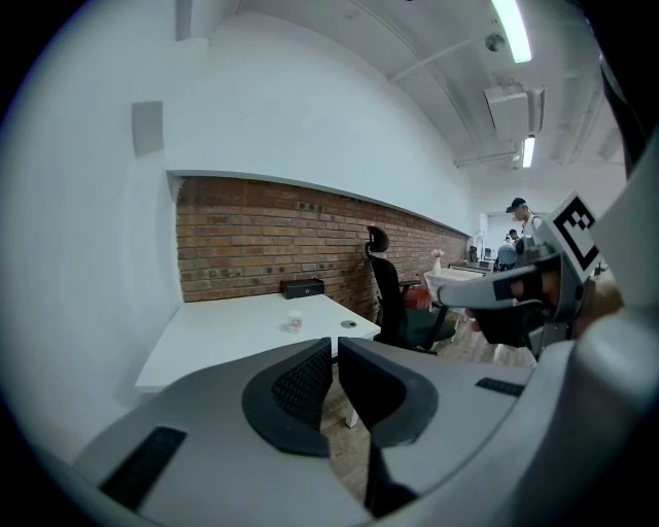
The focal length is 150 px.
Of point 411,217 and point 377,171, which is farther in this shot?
point 411,217

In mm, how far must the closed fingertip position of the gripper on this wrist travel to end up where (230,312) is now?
744

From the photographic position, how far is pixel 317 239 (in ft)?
3.516

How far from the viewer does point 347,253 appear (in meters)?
1.226

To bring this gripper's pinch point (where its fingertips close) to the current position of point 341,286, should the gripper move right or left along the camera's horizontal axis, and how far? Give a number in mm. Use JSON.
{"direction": "right", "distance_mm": 72}

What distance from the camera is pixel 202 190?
0.652m

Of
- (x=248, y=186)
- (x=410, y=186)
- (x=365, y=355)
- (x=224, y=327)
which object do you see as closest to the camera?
(x=365, y=355)

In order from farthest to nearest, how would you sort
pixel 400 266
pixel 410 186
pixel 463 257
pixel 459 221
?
pixel 463 257, pixel 459 221, pixel 400 266, pixel 410 186

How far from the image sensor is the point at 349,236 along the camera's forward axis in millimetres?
1219

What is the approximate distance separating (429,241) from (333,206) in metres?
1.721

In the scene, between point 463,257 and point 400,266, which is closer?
point 400,266

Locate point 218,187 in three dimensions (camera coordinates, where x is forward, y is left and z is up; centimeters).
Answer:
(69.7, 61.8, 41.3)

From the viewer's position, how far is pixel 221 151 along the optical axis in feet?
1.833

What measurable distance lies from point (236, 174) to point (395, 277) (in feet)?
3.358

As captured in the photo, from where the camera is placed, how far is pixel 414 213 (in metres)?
1.527

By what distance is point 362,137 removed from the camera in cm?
100.9

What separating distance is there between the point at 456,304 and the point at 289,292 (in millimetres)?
814

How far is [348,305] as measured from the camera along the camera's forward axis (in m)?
1.294

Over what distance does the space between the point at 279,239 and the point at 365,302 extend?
942 mm

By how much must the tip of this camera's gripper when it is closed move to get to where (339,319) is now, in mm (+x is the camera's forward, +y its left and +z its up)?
(541, -26, -194)

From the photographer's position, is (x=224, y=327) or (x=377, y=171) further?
(x=377, y=171)

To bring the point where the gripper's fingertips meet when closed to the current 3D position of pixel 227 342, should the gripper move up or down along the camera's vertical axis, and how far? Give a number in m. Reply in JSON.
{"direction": "down", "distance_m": 0.219}

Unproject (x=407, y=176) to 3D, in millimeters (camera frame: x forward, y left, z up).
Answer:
(1368, -768, 876)

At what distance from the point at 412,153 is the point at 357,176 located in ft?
3.317

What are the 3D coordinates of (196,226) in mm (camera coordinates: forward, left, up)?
(663, 718, 190)

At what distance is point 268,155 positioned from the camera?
2.255 feet

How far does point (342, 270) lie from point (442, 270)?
146.2 centimetres
